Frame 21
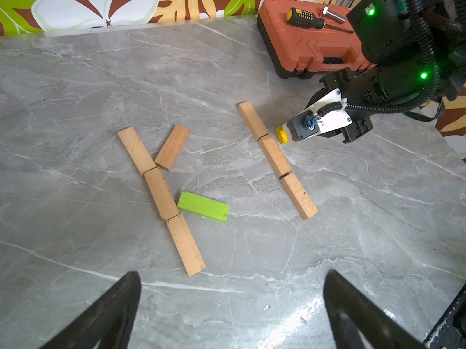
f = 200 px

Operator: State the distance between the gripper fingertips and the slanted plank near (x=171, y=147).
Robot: My estimate: 25.4 centimetres.
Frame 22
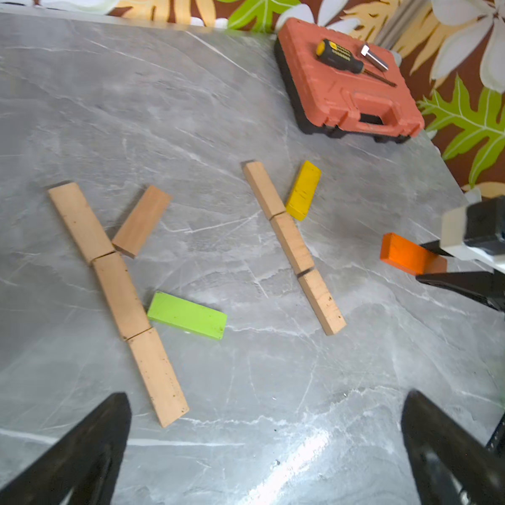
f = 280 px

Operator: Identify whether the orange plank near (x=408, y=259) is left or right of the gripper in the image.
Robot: My answer: right.
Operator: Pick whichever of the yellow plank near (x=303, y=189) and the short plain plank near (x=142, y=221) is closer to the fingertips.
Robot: Closest is the short plain plank.
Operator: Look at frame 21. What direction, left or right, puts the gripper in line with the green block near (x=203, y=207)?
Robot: left
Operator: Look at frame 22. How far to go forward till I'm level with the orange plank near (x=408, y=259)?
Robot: 20.5 centimetres forward.
